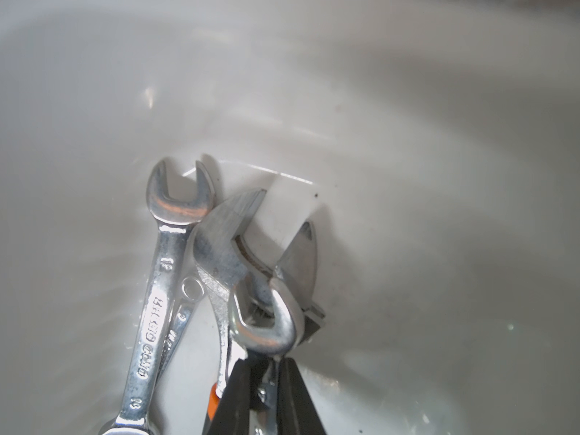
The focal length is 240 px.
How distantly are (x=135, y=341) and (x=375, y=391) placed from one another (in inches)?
4.38

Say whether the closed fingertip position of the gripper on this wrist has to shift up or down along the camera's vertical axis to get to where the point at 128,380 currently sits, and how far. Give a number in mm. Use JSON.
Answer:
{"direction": "down", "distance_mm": 26}

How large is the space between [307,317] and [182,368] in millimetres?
71

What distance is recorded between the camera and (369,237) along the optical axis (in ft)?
0.29

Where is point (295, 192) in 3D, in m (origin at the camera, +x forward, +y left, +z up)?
(0.092, -0.002, 0.008)

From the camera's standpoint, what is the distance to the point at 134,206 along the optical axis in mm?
100

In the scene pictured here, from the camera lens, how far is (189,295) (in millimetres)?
107

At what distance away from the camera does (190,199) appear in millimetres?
97

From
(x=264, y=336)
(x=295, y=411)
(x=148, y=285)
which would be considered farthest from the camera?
(x=148, y=285)

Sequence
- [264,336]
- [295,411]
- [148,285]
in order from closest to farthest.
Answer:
[295,411] → [264,336] → [148,285]

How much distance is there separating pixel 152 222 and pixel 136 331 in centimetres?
5.9

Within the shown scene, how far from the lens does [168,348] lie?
4.47 inches

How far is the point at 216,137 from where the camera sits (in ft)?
0.30

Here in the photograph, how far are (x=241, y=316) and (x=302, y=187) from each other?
5.0 cm

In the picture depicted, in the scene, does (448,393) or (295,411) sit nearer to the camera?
(295,411)

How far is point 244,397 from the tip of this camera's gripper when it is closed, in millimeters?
25

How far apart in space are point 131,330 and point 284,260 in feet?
0.31

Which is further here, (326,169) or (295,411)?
(326,169)

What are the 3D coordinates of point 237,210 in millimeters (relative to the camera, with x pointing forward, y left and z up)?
(93, 21, 2)

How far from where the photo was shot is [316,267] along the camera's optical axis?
0.312ft

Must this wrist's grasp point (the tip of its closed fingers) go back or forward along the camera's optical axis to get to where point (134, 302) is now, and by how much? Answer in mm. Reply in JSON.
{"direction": "forward", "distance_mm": 20}

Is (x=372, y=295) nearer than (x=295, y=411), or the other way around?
(x=295, y=411)

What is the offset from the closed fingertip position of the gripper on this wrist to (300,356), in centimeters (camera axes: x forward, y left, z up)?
(1.1, -1.3, -0.3)

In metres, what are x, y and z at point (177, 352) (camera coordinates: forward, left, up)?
(0.114, 0.056, -0.062)

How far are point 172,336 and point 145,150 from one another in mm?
82

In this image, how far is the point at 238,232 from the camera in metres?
0.09

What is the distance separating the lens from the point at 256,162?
0.304 feet
